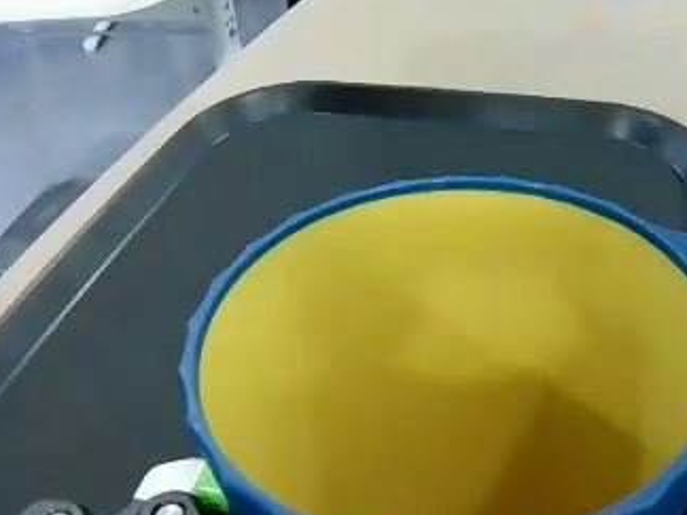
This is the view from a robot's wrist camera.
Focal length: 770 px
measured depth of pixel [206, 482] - 4.4 inches
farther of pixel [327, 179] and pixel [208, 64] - pixel [208, 64]
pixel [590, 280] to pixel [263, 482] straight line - 2.6 inches
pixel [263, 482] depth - 4.8 inches
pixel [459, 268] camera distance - 5.5 inches
